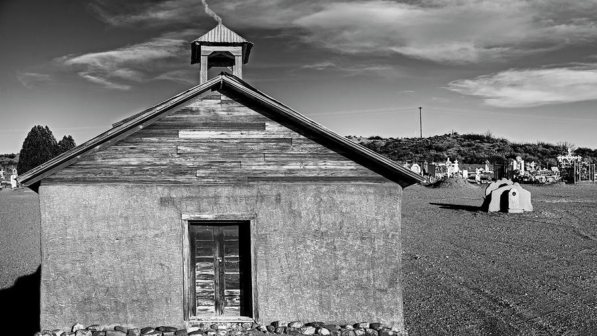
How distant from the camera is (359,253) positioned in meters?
9.02

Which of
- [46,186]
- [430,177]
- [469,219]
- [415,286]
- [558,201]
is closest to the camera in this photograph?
[46,186]

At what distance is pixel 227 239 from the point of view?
30.1ft

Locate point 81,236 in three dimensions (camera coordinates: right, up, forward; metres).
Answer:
(-3.85, -1.23, 8.81)

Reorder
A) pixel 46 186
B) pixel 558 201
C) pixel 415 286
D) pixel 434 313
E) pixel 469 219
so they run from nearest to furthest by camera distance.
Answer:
1. pixel 46 186
2. pixel 434 313
3. pixel 415 286
4. pixel 469 219
5. pixel 558 201

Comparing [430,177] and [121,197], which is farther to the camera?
[430,177]

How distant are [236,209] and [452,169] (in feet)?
152

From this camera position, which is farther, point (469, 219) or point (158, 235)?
point (469, 219)

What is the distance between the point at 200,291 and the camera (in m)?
9.06

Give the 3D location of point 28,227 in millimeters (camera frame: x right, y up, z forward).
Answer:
(-12557, -2773, 23047)

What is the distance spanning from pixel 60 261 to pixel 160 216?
193 centimetres

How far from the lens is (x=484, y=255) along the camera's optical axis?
52.5 ft

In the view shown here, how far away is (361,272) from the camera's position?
9.02 metres

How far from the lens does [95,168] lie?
29.3 ft

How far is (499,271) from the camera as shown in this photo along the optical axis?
13.9 meters

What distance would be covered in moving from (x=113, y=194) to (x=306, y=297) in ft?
12.9

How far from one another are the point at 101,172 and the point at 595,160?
64888 mm

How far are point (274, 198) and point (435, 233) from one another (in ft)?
42.7

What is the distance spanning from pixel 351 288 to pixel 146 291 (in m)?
3.68

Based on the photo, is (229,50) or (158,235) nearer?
(158,235)

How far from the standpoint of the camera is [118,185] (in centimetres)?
891

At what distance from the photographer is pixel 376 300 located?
9.00 metres

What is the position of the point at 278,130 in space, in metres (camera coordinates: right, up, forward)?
(-0.37, 0.70, 9.19)
